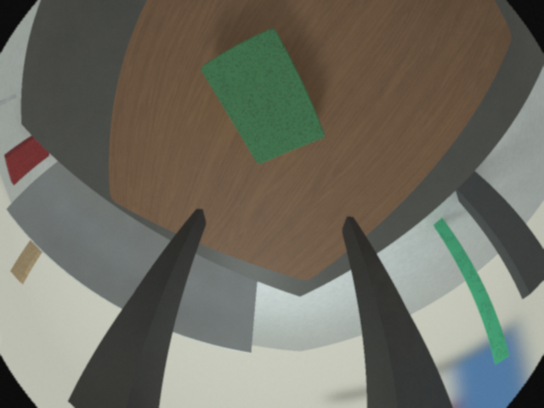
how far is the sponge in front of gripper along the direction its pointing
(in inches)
About 3 inches.
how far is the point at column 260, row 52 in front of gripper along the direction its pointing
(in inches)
About 3 inches.
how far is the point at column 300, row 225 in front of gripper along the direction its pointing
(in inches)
About 5 inches.
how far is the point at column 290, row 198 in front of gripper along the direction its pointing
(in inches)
About 5 inches.
